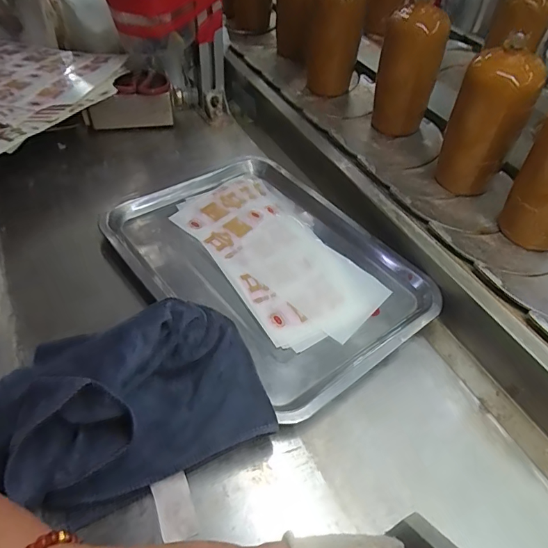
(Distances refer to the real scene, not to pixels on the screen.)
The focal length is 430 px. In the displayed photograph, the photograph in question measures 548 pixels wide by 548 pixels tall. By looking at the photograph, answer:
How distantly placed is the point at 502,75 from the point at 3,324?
0.59m

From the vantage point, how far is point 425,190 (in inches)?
23.46

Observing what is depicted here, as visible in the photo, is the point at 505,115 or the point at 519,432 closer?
the point at 519,432

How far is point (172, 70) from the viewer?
712 mm

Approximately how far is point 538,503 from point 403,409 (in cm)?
12.4

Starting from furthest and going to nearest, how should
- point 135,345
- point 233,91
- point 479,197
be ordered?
point 233,91, point 479,197, point 135,345

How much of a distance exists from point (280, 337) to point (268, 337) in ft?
0.04

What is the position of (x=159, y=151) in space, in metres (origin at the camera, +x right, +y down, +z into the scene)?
(-0.173, -0.185, 0.655)

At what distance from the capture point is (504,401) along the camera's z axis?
0.45 m

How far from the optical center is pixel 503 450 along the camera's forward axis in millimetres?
385

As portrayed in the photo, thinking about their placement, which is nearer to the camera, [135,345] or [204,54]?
[135,345]

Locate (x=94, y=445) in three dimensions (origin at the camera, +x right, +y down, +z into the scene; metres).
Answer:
(-0.131, 0.125, 0.316)

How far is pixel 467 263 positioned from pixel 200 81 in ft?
1.82

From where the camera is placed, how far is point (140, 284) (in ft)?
1.60

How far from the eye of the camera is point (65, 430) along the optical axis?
1.023 feet

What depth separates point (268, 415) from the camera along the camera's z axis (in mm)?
346

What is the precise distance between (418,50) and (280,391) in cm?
51.2

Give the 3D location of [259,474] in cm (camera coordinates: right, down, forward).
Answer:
(-1.2, 16.3, 35.2)

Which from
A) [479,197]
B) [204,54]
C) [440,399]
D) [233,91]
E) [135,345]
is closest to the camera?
[135,345]

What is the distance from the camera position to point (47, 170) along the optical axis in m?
0.61

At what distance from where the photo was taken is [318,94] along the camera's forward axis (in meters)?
0.78

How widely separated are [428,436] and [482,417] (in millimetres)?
61

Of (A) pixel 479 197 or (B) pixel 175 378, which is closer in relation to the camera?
(B) pixel 175 378
